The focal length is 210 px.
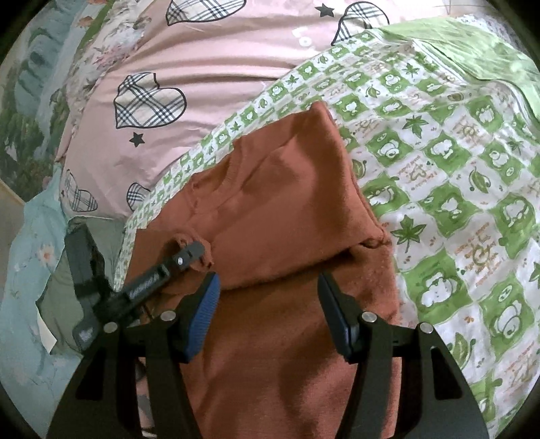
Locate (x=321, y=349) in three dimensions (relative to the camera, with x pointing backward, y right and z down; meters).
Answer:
(-0.120, 0.037, 0.087)

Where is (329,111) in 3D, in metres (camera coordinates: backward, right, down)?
(-0.234, 0.080, -0.142)

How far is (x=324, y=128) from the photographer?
0.218 metres

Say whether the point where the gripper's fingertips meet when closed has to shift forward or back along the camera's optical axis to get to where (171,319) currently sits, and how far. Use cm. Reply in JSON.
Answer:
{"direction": "back", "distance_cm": 5.7}

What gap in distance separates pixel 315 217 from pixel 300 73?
34.4 cm

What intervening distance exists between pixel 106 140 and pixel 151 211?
254 mm

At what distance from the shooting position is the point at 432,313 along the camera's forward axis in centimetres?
8.9

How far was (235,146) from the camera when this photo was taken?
33.9cm

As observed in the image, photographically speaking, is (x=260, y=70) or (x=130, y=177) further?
(x=130, y=177)

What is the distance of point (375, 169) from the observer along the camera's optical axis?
17.9cm

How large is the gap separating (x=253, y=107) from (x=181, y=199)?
0.254m

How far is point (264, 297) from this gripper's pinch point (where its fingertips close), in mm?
67

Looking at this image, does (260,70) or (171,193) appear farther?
(171,193)

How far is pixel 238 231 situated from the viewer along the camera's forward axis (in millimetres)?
270

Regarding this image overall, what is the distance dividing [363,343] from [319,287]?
0.144 feet

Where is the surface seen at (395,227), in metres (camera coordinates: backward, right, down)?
(-0.138, 0.099, 0.005)

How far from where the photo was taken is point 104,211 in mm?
604

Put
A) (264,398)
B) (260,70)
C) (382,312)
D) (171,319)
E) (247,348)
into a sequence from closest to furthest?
(171,319), (382,312), (264,398), (247,348), (260,70)

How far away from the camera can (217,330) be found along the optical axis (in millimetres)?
213

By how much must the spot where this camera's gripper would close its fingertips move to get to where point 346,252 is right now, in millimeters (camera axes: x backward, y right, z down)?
(-19, 59, -13)

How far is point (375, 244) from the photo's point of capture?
0.135 metres

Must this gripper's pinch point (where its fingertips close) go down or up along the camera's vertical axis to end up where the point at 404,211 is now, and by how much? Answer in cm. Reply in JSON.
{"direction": "up", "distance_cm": 4.5}

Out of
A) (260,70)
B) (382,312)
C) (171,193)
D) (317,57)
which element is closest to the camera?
(382,312)

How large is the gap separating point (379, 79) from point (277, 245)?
26.9 cm

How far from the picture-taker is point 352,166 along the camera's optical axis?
20.0 centimetres

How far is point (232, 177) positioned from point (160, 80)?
32.4cm

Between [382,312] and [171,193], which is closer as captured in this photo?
[382,312]
